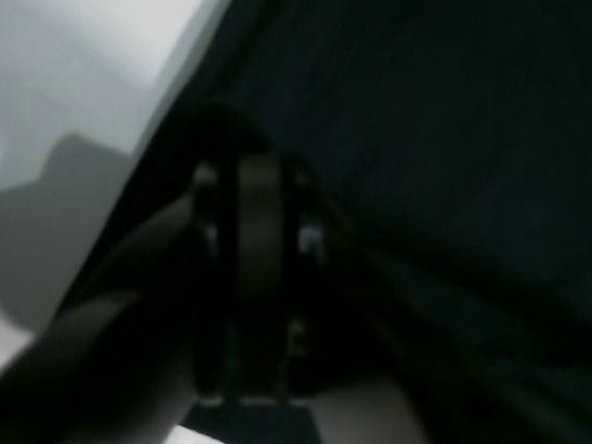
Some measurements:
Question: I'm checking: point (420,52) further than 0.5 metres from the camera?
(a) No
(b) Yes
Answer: a

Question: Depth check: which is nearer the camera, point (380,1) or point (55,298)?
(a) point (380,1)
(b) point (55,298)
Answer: b

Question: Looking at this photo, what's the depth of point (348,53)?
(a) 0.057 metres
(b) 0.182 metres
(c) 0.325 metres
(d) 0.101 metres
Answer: b

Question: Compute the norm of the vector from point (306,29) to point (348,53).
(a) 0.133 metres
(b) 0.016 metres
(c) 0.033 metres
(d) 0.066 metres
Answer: b

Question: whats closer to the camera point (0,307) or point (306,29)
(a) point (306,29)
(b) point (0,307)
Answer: b

